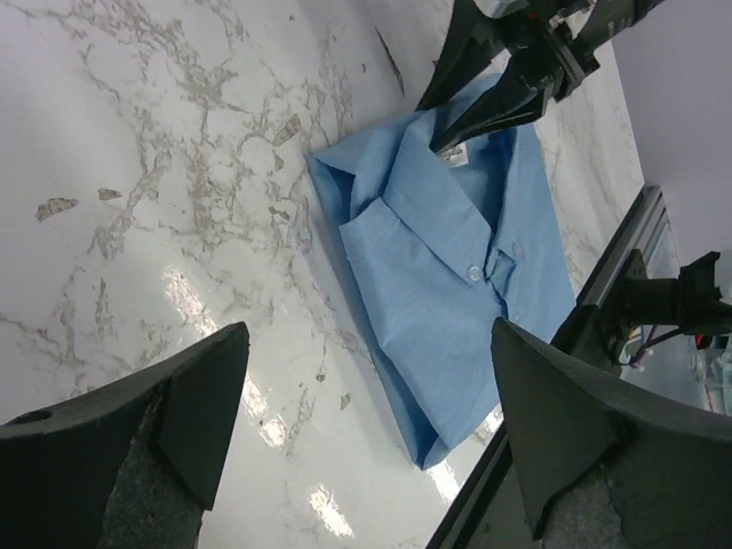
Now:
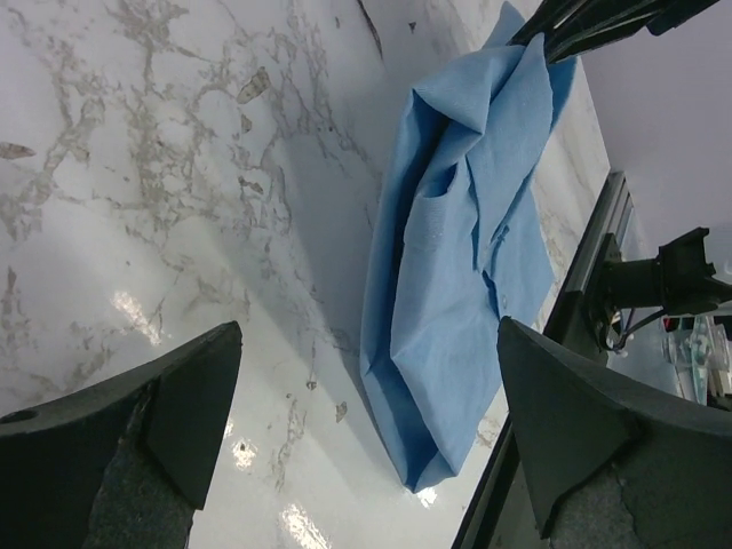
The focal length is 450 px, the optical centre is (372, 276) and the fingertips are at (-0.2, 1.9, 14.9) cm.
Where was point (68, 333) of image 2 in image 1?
[138, 327]
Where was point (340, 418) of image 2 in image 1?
[344, 406]
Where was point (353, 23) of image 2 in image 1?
[379, 67]
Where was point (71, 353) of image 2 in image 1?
[140, 343]
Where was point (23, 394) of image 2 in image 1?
[107, 369]
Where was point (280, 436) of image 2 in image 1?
[292, 416]
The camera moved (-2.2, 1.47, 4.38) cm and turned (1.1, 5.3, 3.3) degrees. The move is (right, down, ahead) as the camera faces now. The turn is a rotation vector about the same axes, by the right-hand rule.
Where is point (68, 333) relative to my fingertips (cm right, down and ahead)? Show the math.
Match in image 1: (138, 327)
Lens distortion: small
Corrected for the turn = (138, 327) rotated by (-1.1, -5.3, -3.3) degrees = (85, 354)
Shift in y = 354 - 333 = 21 px
Pixels from centre = 354 - 276 = 78 px
Depth = (focal length * move down - pixels from centre * move ahead) / shift = (450 * 1.47 - 78 * 4.38) / 21 = (661.5 - 341.64) / 21 = 319.86 / 21 = 15.2 cm
Right of the camera ≈ -10.4 cm
Down from the camera ≈ 2.0 cm
From the fingertips = (right, down, depth) - fingertips = (-10.4, 2.0, 15.2) - (-0.2, 1.9, 14.9) = (-10.2, 0.1, 0.3) cm
Would the fingertips close on that exact spot? no
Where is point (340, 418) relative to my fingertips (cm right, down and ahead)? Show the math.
Match in image 1: (344, 406)
Lens distortion: small
Corrected for the turn = (344, 406) rotated by (-1.1, -5.3, -3.3) degrees = (310, 419)
Shift in x = 310 - 340 = -30 px
Pixels from centre = 310 - 372 = -62 px
Depth = (focal length * move right - pixels from centre * move ahead) / shift = (450 * (-2.2) - (-62) * 4.38) / (-30) = (-990 - (-271.56)) / (-30) = -718.44 / (-30) = 23.9 cm
Right of the camera = (x - centre x) * depth / focal length = (340 - 372) * 23.9 / 450 = -1.7 cm
Down from the camera = (y - centre y) * depth / focal length = (418 - 276) * 23.9 / 450 = 7.5 cm
From the fingertips = (right, down, depth) - fingertips = (-1.7, 7.5, 23.9) - (-0.2, 1.9, 14.9) = (-1.5, 5.6, 9.0) cm
Would the fingertips close on that exact spot? no
